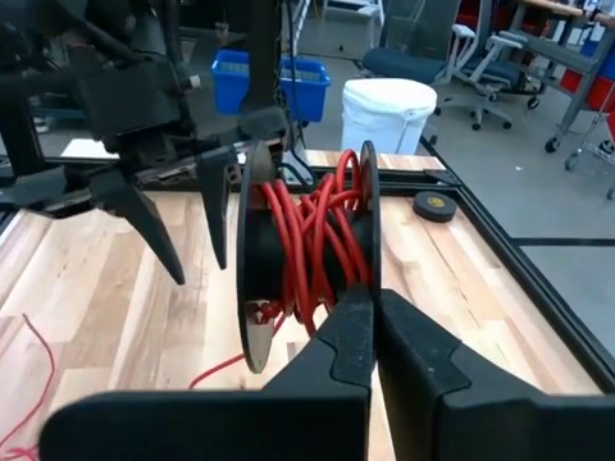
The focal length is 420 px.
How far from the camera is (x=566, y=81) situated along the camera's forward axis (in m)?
3.227

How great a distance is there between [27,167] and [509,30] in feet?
13.266

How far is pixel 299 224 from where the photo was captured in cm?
12.4

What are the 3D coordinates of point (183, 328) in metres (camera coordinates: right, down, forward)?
(-0.139, 0.111, 0.479)

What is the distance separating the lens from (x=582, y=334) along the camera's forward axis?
1.666 ft

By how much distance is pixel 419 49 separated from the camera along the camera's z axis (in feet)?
9.485

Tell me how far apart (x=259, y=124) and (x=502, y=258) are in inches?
20.29

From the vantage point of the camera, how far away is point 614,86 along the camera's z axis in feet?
8.956

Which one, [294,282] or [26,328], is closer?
[294,282]

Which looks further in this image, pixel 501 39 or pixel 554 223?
pixel 501 39

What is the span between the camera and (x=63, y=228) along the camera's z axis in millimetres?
601

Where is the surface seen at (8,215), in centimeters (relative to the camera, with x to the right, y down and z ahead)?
(-42.2, -2.1, 61.3)

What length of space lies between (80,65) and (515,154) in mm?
3334

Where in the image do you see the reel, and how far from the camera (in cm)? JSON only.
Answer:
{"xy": [306, 243], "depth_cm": 12.2}

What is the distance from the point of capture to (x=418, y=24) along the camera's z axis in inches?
111.68

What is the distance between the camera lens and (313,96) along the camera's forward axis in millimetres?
2049

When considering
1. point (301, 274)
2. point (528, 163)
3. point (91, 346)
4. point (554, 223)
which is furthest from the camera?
point (528, 163)

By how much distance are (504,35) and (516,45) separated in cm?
13.3
